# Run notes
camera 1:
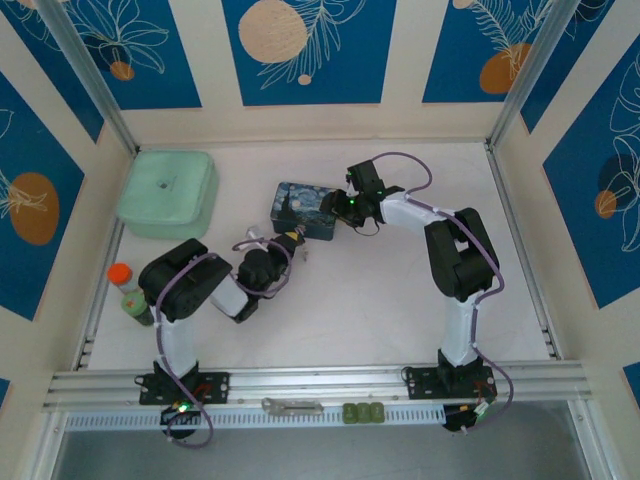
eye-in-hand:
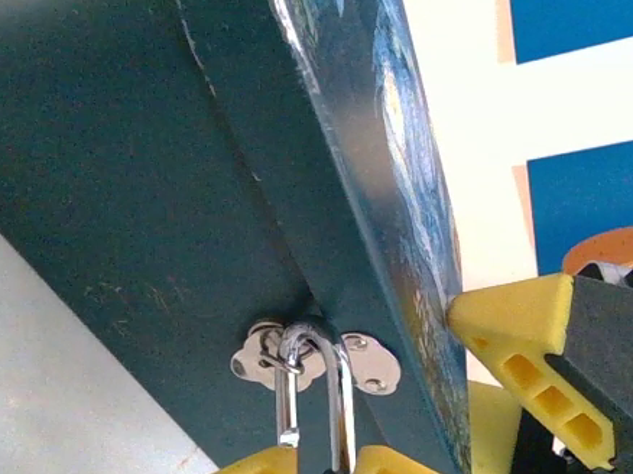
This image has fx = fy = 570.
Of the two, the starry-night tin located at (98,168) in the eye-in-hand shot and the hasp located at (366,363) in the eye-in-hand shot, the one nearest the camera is the starry-night tin.
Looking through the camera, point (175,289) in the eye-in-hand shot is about 4.6 inches away.
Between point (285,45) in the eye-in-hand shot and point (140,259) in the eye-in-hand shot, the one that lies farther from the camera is point (140,259) in the eye-in-hand shot.
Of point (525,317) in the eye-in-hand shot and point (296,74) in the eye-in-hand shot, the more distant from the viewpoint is point (525,317) in the eye-in-hand shot.
